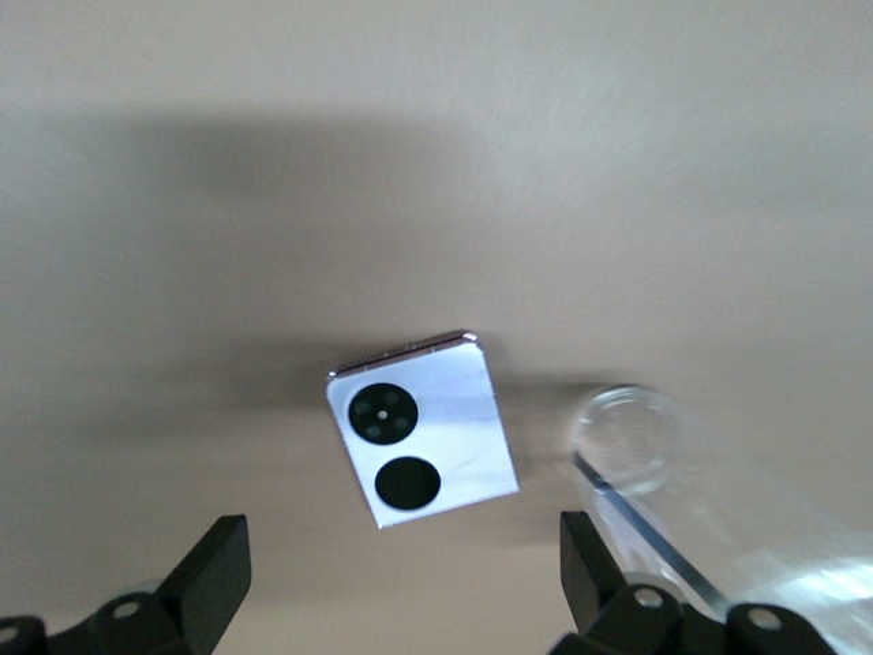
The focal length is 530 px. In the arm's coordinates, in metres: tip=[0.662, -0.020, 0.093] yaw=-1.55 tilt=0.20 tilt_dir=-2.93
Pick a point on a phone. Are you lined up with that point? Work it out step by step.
Phone: pixel (416, 412)
Going straight down, the gripper lands at: (407, 400)
Error right in the image ≈ 0.004 m
Error up in the image ≈ -0.007 m
Image right, in the arm's axes = (cos(yaw), sin(yaw)) = (cos(-1.55), sin(-1.55)) = (0.021, -1.000)
Image up, in the arm's axes = (-sin(yaw), cos(yaw)) = (1.000, 0.021)
Move = error right * image right + error up * image up = 0.004 * (0.021, -1.000) + (-0.007) * (1.000, 0.021) = (-0.007, -0.004) m
Goal = tip + move = (0.662, -0.020) + (-0.007, -0.004) = (0.655, -0.024) m
Length of the move = sqrt((-0.007)^2 + (-0.004)^2) = 0.008 m
Lined up (within 0.02 m)? 0.008 < 0.02, so yes
